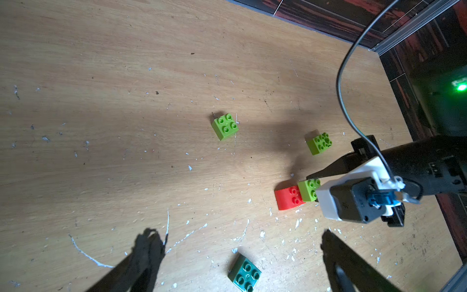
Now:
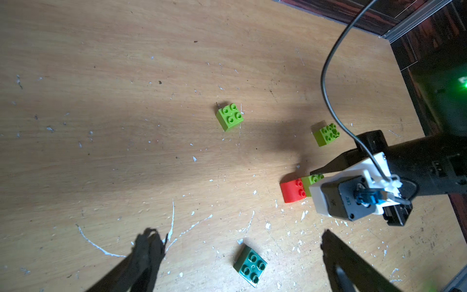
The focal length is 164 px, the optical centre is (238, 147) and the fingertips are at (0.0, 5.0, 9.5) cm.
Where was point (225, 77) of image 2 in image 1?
[221, 88]
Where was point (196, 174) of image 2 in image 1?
[191, 183]
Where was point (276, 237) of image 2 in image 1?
[271, 245]
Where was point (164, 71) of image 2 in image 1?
[161, 82]
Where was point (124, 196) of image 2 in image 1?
[118, 205]
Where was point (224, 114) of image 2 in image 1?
[219, 124]
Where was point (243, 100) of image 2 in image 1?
[238, 110]
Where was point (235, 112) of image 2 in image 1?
[230, 122]
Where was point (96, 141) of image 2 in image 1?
[92, 151]
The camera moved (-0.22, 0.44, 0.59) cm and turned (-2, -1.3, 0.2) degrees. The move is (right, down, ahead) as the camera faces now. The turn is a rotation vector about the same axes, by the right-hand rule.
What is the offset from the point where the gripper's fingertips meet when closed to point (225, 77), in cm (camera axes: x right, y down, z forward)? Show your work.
Same point in image 1: (221, 88)
Lens distortion: small
Without the rotation = (221, 88) rotated by (2, 1.3, -0.2) degrees = (224, 82)
Disparity in y = 82 − 77 = 5 px, too small to triangulate
Estimated depth ≈ 30.1 cm
Right of the camera ≈ -2.4 cm
Down from the camera ≈ -12.1 cm
From the fingertips = (right, down, depth) − fingertips = (-2.4, -12.1, 30.1) − (0.0, 5.0, 9.5) = (-2.4, -17.1, 20.6) cm
Between the fingers? no
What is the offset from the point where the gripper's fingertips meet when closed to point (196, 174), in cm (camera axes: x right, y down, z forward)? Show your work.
Same point in image 1: (191, 183)
Lens distortion: small
Without the rotation = (191, 183) rotated by (2, 1.3, -0.2) degrees = (195, 177)
Disparity in y = 177 − 174 = 3 px, too small to triangulate
Estimated depth ≈ 24.0 cm
Right of the camera ≈ -6.3 cm
Down from the camera ≈ 3.7 cm
From the fingertips = (right, down, depth) − fingertips = (-6.3, 3.7, 24.0) − (0.0, 5.0, 9.5) = (-6.3, -1.3, 14.5) cm
Between the fingers? no
